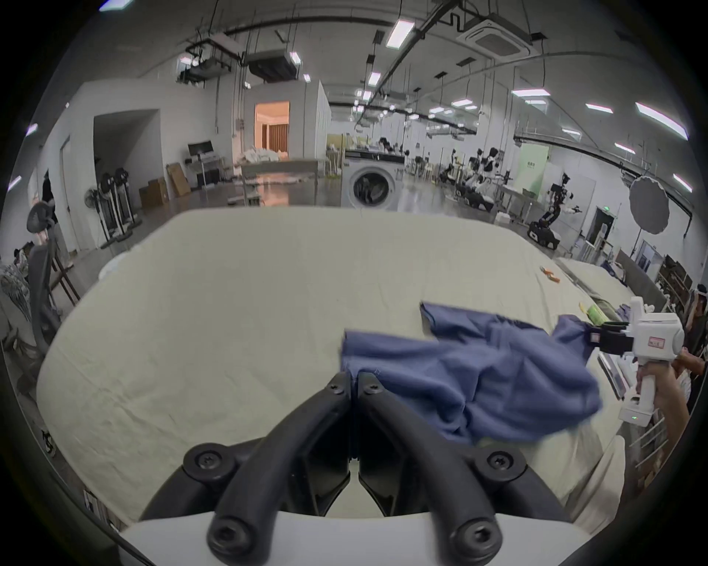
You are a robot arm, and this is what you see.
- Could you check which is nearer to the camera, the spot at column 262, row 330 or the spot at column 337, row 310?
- It's the spot at column 262, row 330.
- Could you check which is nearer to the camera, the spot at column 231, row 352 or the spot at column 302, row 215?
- It's the spot at column 231, row 352.
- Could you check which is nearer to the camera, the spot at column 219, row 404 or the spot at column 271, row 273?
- It's the spot at column 219, row 404.
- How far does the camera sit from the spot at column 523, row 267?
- Somewhere near 64.5 cm.
